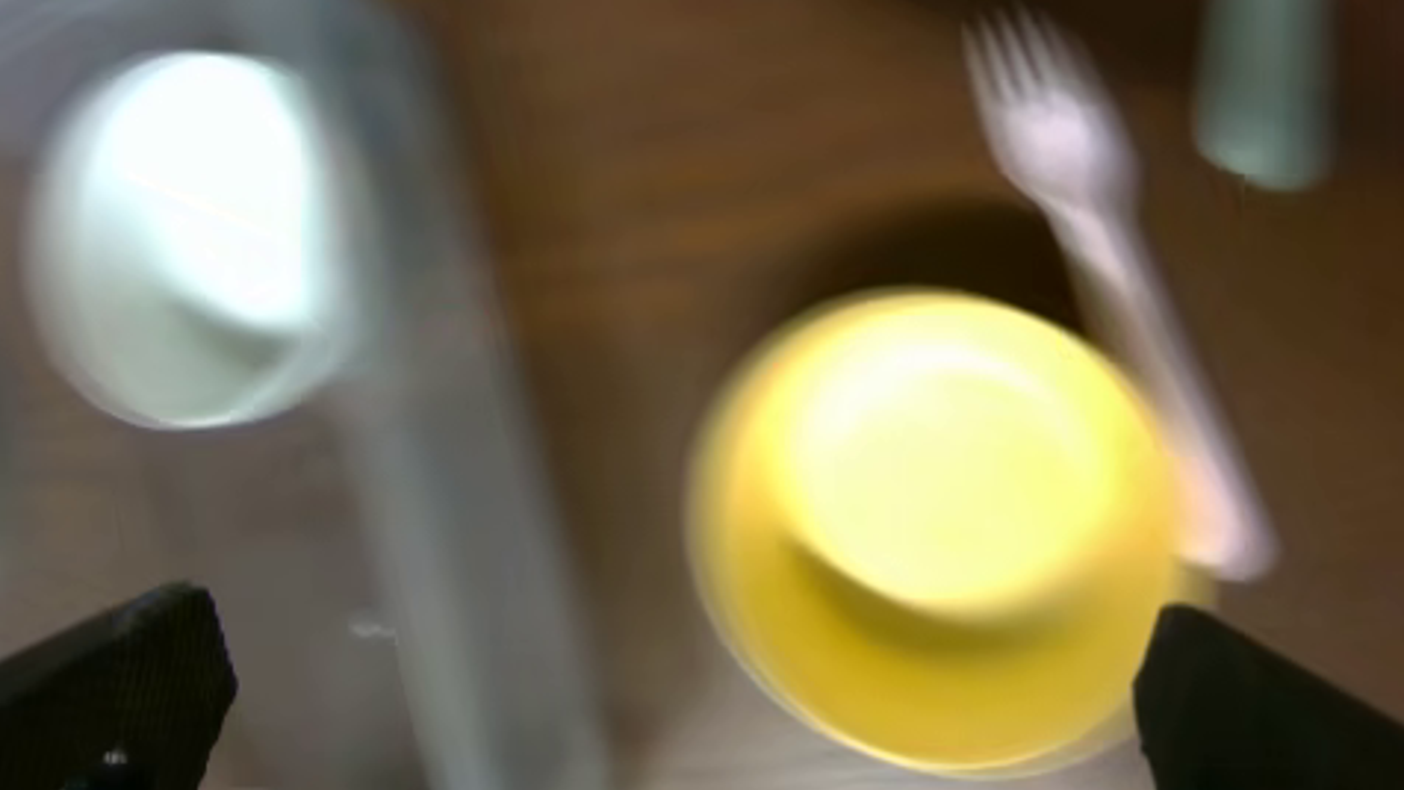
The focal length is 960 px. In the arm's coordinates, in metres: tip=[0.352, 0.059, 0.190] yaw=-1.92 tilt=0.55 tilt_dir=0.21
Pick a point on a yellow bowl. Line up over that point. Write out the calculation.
Yellow bowl: at (936, 564)
Going straight down, the gripper lands at: (880, 462)
Gap right in the picture ≈ 0.016 m
Gap up in the picture ≈ -0.029 m
Picture right, in the arm's axes = (cos(yaw), sin(yaw)) = (cos(-1.92), sin(-1.92)) = (-0.342, -0.940)
Picture up, in the arm's axes = (-sin(yaw), cos(yaw)) = (0.940, -0.342)
Move = gap right × picture right + gap up × picture up = 0.016 × (-0.342, -0.940) + (-0.029) × (0.940, -0.342) = (-0.033, -0.005) m
Goal = tip + move = (0.352, 0.059) + (-0.033, -0.005) = (0.319, 0.054) m
Length of the move = √((-0.033)² + (-0.005)²) = 0.033 m
Already lined up (within 0.02 m)? 0.033 ≥ 0.02, so no
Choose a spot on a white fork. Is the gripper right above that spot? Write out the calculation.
White fork: at (1048, 116)
Going straight down, the gripper lands at: (880, 462)
Gap right in the picture ≈ 0.047 m
Gap up in the picture ≈ 0.099 m
Picture right, in the arm's axes = (cos(yaw), sin(yaw)) = (cos(-1.92), sin(-1.92)) = (-0.342, -0.940)
Picture up, in the arm's axes = (-sin(yaw), cos(yaw)) = (0.940, -0.342)
Move = gap right × picture right + gap up × picture up = 0.047 × (-0.342, -0.940) + 0.099 × (0.940, -0.342) = (0.077, -0.078) m
Goal = tip + move = (0.352, 0.059) + (0.077, -0.078) = (0.429, -0.019) m
Length of the move = √(0.077² + (-0.078)²) = 0.110 m
Lined up (within 0.02 m)? 0.110 ≥ 0.02, so no
